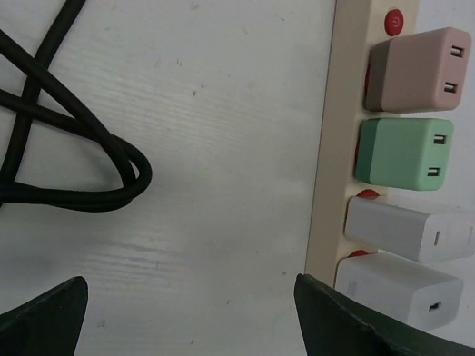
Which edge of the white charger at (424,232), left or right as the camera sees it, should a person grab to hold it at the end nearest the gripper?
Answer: left
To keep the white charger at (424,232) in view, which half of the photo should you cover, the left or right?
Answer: left
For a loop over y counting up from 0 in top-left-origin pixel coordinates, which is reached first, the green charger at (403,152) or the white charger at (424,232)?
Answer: the green charger
